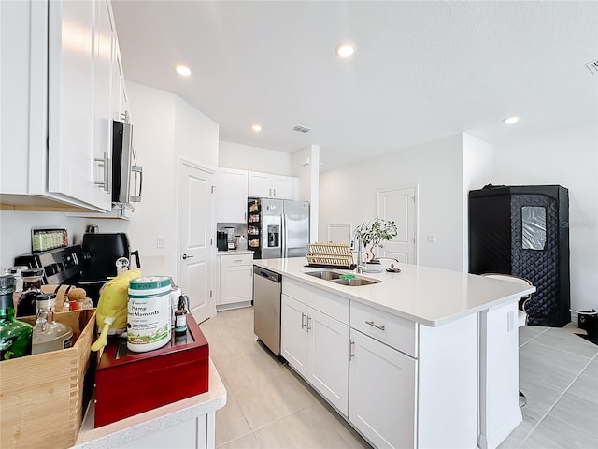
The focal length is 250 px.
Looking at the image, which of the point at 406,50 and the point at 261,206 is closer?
the point at 406,50

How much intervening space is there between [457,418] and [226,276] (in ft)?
10.3

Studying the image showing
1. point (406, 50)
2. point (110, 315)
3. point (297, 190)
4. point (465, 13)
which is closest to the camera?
point (110, 315)

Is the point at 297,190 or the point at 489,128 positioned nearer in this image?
the point at 489,128

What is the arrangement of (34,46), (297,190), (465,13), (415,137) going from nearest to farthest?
(34,46), (465,13), (415,137), (297,190)

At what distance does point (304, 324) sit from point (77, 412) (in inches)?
63.4

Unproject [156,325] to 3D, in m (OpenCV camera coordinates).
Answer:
(-0.36, 0.25, 0.63)

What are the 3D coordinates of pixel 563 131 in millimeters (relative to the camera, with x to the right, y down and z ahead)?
(3762, -1320, 3586)

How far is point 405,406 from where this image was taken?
1216 mm

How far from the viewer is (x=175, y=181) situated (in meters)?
2.89

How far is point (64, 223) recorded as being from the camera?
1775 mm

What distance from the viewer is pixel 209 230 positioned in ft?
11.6

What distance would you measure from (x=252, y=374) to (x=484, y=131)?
4.39 metres

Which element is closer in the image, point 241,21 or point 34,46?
point 34,46

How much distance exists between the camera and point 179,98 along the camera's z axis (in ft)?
9.59

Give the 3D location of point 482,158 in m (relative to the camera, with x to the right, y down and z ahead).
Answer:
(2.95, -1.06, 4.06)

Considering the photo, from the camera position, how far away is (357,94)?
9.23ft

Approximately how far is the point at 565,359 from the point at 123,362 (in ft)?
12.3

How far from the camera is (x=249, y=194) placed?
4328 mm

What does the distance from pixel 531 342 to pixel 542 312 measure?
778mm

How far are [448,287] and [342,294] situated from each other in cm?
74

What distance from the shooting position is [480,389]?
145 cm

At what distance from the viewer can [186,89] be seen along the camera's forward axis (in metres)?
2.76
